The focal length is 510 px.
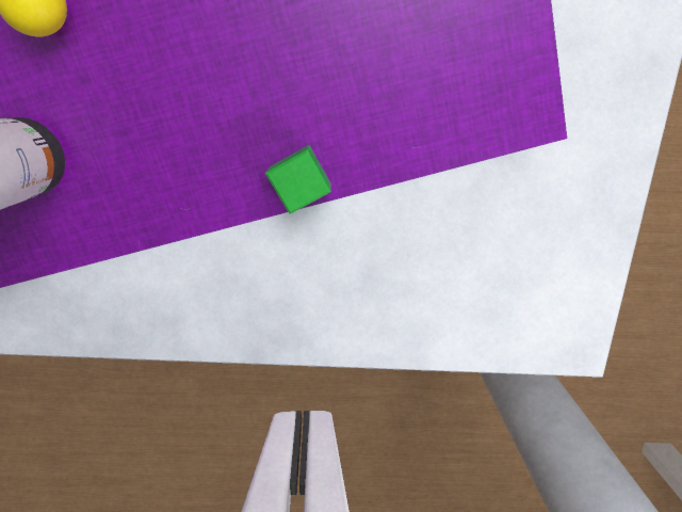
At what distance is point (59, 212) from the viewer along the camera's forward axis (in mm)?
364

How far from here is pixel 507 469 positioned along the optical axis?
149.1 centimetres

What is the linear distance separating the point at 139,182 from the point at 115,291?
8.8 centimetres

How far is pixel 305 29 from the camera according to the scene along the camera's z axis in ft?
1.072

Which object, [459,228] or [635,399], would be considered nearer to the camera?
[459,228]

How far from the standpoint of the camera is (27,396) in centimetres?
139.3

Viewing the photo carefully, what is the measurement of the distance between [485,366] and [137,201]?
29.6cm

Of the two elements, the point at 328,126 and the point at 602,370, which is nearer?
the point at 328,126

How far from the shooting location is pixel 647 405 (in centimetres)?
142.4

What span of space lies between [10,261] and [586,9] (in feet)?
1.440

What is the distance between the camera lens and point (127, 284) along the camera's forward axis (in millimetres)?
383

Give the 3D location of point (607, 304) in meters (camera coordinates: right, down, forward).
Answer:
(0.208, 0.038, 0.393)

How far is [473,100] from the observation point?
13.47 inches

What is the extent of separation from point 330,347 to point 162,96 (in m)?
0.221

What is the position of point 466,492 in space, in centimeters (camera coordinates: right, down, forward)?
(37.6, 70.8, 151.6)

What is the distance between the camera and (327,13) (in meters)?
0.324
